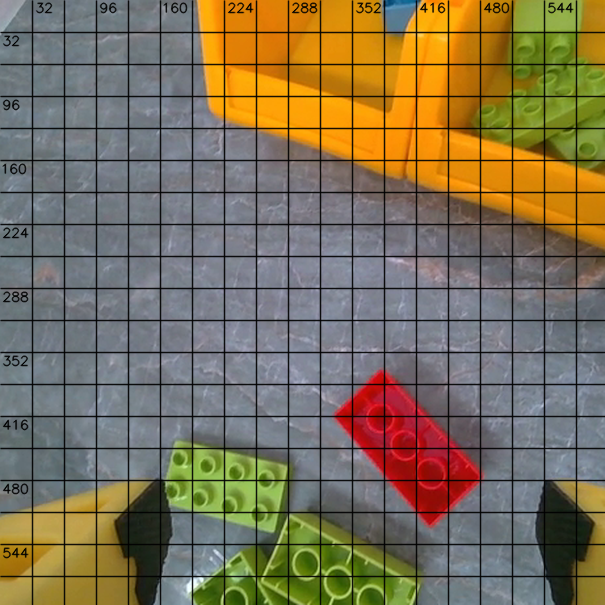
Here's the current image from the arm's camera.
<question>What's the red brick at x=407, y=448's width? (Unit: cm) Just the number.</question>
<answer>3.2</answer>
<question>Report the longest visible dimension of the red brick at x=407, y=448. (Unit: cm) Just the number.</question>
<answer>6.3</answer>
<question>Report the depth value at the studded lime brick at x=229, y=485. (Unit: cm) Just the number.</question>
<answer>25.3</answer>
